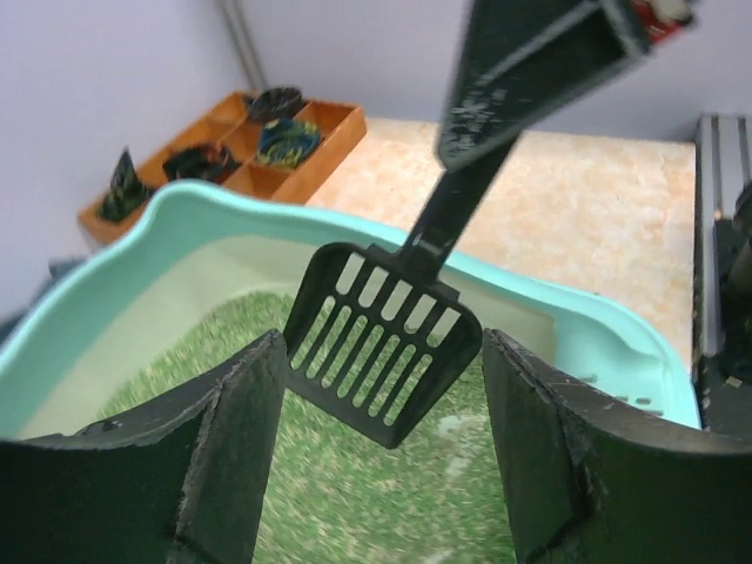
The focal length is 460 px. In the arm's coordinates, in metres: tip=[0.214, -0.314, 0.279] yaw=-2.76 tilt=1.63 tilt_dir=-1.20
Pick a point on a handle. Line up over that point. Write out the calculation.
Handle: at (458, 194)
Spot straight below the gripper: (463, 548)
Error right in the image ≈ 0.032 m
Error up in the image ≈ 0.079 m
Image right, in the arm's axes = (cos(yaw), sin(yaw)) = (cos(-2.76), sin(-2.76)) = (-0.928, -0.372)
Image up, in the arm's axes = (-sin(yaw), cos(yaw)) = (0.372, -0.928)
Move = error right × image right + error up × image up = 0.032 × (-0.928, -0.372) + 0.079 × (0.372, -0.928) = (0.000, -0.085) m
Target = tip + move = (0.214, -0.314) + (0.000, -0.085) = (0.214, -0.399) m
Distance to move = √(0.000² + (-0.085)²) = 0.085 m
Lined up to begin with (within 0.02 m)? 0.085 ≥ 0.02, so no
